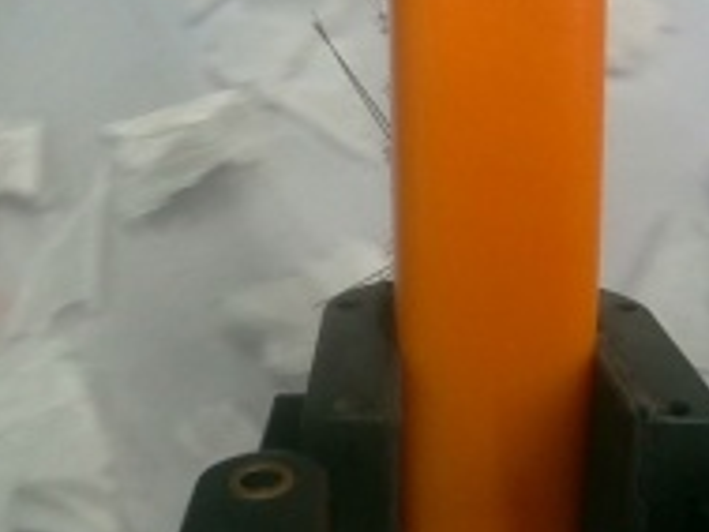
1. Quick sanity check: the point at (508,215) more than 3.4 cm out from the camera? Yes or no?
Yes
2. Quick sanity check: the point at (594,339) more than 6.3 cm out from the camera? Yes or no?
Yes
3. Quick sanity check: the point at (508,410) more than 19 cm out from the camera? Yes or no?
No
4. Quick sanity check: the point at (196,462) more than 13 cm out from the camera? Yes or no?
Yes
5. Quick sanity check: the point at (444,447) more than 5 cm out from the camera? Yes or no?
Yes
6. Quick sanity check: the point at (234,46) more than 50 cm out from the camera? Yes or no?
No
